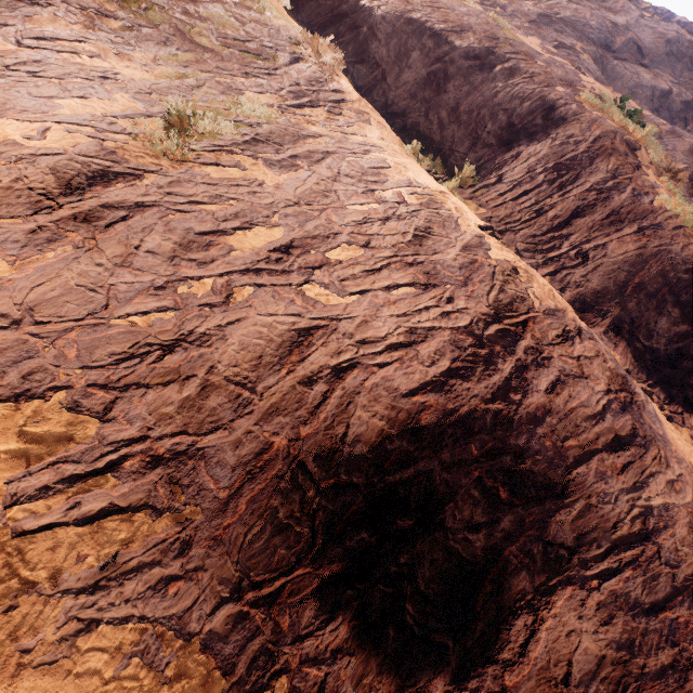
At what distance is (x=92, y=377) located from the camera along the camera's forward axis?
308 cm

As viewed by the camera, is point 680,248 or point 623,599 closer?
point 623,599

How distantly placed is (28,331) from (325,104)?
6.98 meters

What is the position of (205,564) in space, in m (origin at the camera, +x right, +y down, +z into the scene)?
(-1.16, 1.79, 2.85)

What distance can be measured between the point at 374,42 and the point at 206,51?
5515 mm

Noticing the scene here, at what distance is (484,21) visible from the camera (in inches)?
443

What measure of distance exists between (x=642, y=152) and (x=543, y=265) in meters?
5.66

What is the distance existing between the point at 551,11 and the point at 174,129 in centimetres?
2186

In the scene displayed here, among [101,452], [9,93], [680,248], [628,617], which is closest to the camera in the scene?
[101,452]

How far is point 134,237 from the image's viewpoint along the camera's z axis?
12.6ft

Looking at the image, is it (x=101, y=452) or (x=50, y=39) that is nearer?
(x=101, y=452)

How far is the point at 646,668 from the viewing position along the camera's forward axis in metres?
3.16

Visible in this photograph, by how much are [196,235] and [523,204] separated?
781cm

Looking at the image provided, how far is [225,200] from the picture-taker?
15.0 ft

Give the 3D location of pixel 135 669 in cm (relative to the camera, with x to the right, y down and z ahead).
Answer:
(-149, 228, 245)

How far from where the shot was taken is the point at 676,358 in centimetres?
710

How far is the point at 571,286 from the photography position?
23.7ft

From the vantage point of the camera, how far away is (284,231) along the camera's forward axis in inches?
179

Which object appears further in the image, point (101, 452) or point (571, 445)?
point (571, 445)

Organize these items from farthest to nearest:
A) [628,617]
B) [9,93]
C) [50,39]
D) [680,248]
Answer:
[680,248], [50,39], [9,93], [628,617]

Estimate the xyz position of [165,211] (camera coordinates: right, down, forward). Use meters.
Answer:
(-2.17, -1.61, 4.15)

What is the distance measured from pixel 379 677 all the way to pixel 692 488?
12.8 feet

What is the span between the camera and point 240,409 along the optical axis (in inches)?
130
